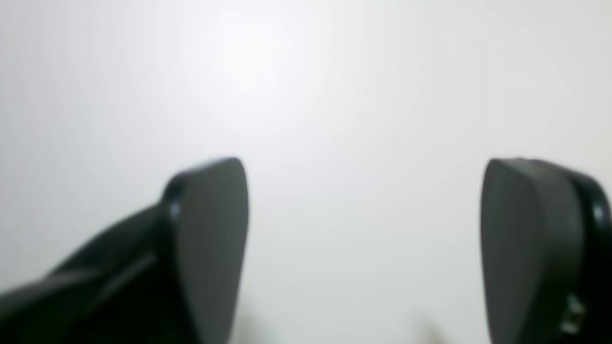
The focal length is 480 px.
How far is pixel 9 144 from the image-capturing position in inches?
6.84

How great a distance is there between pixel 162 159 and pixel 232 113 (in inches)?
1.15

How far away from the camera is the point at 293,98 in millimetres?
186

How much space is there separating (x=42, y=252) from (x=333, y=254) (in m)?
0.094

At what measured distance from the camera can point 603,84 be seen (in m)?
0.195

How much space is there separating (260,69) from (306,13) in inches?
1.17

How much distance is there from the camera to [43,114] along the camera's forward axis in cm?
17.7

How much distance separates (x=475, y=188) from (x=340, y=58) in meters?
0.072

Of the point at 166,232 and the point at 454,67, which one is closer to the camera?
the point at 166,232

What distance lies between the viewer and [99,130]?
17.7 cm

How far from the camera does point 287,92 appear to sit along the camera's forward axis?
186mm

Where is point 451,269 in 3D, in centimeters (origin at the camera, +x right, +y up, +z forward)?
(5.4, -3.6, 17.0)

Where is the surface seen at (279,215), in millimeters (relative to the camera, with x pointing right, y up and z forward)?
(-9, -16, 174)

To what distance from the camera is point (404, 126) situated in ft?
0.610

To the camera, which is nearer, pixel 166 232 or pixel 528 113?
pixel 166 232

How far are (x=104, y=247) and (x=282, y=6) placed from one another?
0.457 ft

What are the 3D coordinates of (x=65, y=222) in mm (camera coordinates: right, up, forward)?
(-78, -17, 168)

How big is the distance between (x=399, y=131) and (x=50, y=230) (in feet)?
0.409

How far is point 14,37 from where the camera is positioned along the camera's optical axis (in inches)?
7.26

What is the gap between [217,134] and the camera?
180mm
